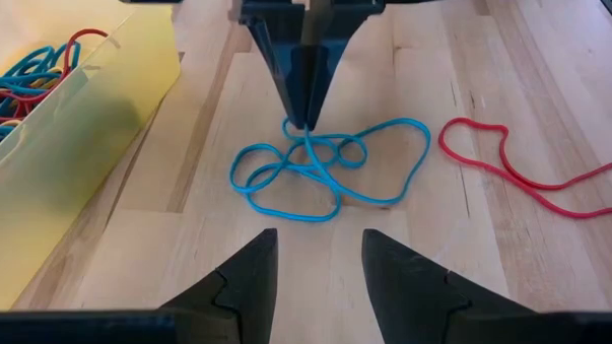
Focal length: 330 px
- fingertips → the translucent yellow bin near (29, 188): 150 millimeters
